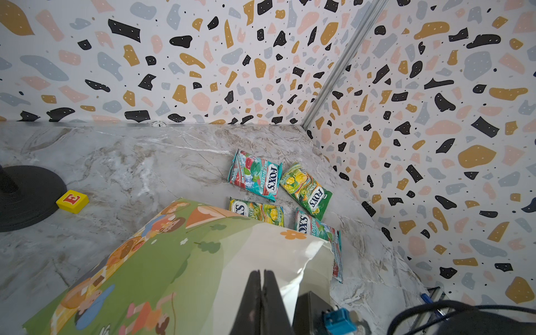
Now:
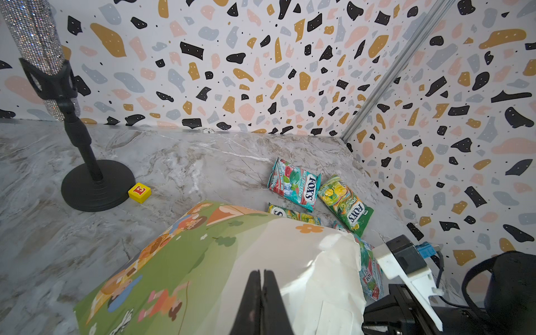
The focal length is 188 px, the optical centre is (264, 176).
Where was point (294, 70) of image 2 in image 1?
[248, 56]
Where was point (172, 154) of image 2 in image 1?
[114, 153]
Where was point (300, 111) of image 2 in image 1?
[258, 99]
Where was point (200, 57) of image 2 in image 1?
[137, 39]
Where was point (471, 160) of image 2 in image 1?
[411, 141]
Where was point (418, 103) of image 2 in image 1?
[366, 90]
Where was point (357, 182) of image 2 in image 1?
[317, 167]
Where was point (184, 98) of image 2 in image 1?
[124, 88]
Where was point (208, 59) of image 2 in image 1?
[147, 41]
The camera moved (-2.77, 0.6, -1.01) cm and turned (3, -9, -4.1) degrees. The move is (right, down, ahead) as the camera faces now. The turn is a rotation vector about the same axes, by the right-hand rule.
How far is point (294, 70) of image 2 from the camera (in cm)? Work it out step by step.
In image 1: (248, 56)
Lens distortion: small, but non-square pixels can throw off triangulation
Depth ≈ 57.3 cm
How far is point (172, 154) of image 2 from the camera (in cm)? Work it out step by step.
In image 1: (114, 153)
Lens distortion: small
Without the rotation = (114, 153) rotated by (-3, 9, 4.1) degrees = (159, 156)
Disparity in x = 159 - 172 = -13 px
Pixels from centre = 159 - 264 = -105 px
Depth = (focal length × move right - pixels from centre × move ahead) / disparity = (188 × (-2.77) - (-105) × (-1.01)) / (-13) = (-520.76 - 106.05) / (-13) = -626.81 / (-13) = 48.2 cm
